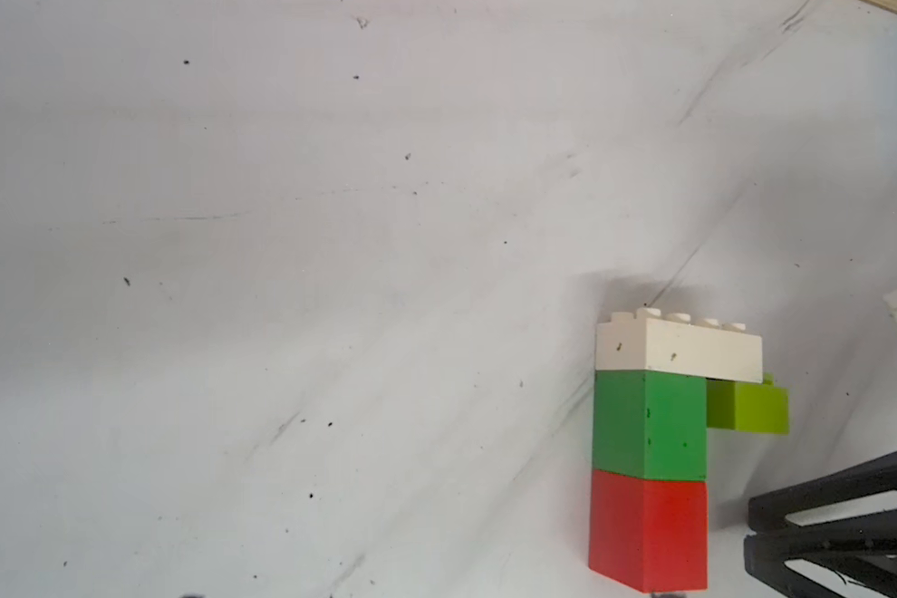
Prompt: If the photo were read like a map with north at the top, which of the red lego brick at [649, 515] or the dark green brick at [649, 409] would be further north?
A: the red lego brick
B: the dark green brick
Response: B

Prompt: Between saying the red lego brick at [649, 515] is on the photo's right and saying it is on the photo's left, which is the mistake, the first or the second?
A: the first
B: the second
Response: B

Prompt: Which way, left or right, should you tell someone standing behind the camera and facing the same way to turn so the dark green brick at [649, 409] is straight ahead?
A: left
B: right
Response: B

